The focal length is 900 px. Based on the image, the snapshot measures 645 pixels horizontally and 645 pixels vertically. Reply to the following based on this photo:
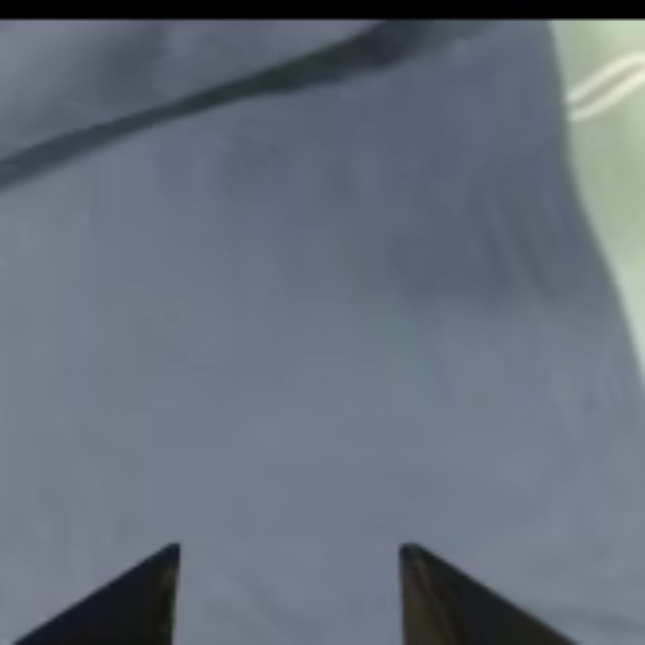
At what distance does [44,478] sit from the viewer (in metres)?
0.32

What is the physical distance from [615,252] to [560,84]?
0.04m

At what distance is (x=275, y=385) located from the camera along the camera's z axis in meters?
0.26

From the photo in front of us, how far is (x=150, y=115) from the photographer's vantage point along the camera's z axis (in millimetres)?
248

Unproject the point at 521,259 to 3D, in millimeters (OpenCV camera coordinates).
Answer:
(46, -14, 211)

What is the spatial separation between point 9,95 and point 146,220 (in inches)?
2.27

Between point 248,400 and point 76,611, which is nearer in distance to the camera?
point 76,611

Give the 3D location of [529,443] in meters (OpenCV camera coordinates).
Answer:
(0.052, 0.030, 0.225)

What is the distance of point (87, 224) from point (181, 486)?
8.8cm

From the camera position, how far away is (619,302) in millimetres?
204

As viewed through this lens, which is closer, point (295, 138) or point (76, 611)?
point (76, 611)

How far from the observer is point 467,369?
0.23 metres

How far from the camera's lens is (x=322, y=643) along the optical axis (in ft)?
0.90

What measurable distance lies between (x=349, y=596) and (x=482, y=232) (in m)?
0.12

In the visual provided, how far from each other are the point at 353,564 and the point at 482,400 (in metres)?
0.07

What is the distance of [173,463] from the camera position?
0.28 m

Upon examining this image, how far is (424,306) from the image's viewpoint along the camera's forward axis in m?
0.23

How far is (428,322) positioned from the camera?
0.745ft

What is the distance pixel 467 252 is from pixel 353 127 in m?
0.04

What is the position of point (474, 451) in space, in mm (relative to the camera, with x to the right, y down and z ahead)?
(40, 34, 233)

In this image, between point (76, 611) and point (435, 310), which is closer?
point (76, 611)
